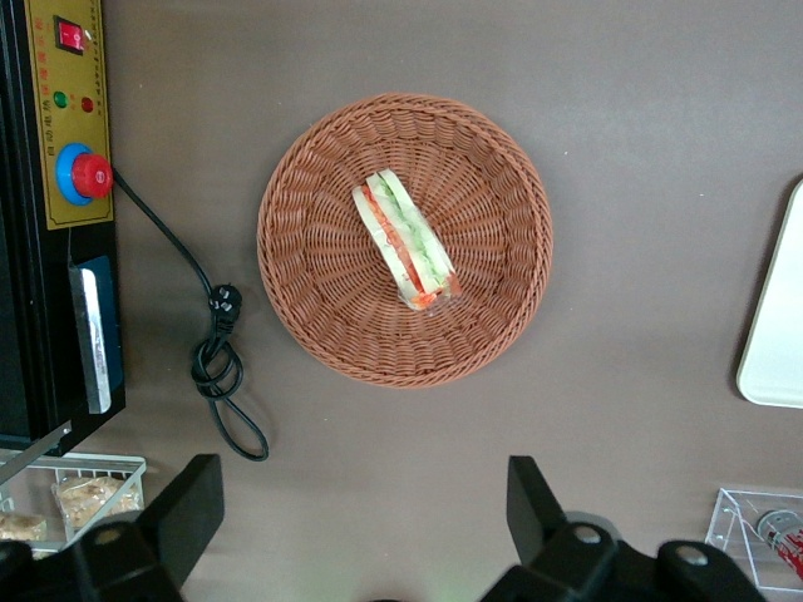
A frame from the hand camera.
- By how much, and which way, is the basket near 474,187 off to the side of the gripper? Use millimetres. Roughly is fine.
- 86 millimeters to the right to line up with the basket near 474,187.
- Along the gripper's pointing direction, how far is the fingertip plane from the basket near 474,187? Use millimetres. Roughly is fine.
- 362 millimeters along the approach axis.
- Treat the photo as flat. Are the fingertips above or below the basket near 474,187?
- In the photo, the fingertips are below the basket near 474,187.
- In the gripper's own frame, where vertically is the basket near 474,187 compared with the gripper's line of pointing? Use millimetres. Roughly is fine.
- Approximately 118 millimeters up.
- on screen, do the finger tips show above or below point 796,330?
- In the image, the finger tips are below point 796,330.
